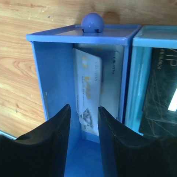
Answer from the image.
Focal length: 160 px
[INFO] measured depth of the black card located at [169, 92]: 15.1 centimetres
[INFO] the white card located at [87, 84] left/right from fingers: right: 0.4 centimetres
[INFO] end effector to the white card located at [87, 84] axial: 4.0 centimetres
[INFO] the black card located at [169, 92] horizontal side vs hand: right
